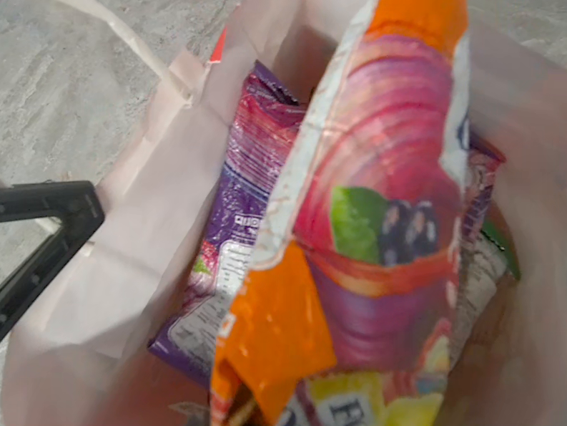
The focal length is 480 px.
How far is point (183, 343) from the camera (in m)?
0.204
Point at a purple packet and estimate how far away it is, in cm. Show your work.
Location: (267, 119)
Edges: (177, 368), (279, 82)
Size in pixels = sqrt((279 - 177)^2 + (368 - 82)^2) = 304 px
Real size: about 12.1 cm
Depth = focal length * real size / size in pixels = 480 * 12.1 / 304 = 19.1 cm
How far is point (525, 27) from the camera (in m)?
0.409
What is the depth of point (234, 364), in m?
0.079
